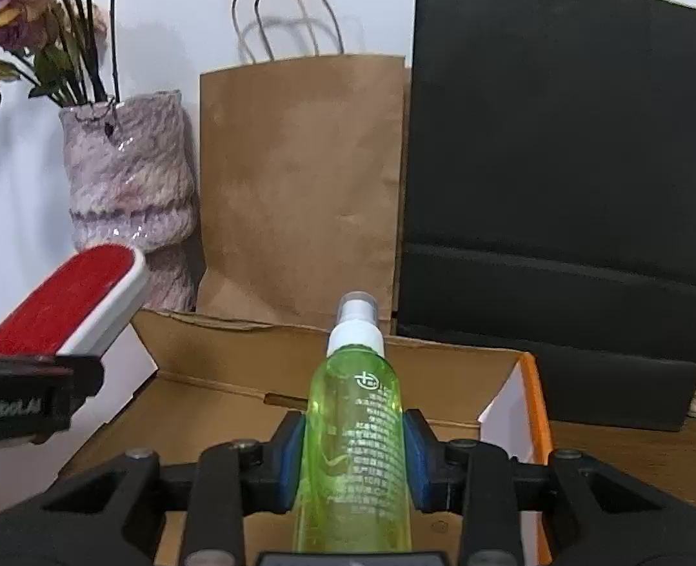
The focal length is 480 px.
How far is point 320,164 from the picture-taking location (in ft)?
1.244

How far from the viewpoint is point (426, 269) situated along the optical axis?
0.340 metres

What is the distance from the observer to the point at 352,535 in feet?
0.309

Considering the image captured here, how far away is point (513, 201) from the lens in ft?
1.008

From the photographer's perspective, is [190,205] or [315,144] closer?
[315,144]

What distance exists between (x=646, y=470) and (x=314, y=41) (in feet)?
1.490

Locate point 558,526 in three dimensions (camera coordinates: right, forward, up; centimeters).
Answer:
(3.8, 7.3, -4.4)

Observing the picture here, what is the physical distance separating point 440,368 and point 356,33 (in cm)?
29.9

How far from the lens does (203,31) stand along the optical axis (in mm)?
430

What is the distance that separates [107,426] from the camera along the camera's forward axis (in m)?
0.327

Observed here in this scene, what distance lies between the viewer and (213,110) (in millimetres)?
423

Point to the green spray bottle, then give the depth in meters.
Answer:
[352, 450], 0.114 meters

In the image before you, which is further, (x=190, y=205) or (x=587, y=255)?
(x=190, y=205)

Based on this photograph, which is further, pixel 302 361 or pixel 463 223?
pixel 302 361

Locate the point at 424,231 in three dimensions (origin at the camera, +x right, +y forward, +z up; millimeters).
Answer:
(53, 332, 36)

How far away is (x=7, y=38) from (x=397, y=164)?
34.4 centimetres

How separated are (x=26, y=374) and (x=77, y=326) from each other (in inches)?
3.24

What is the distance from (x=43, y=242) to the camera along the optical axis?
0.608m
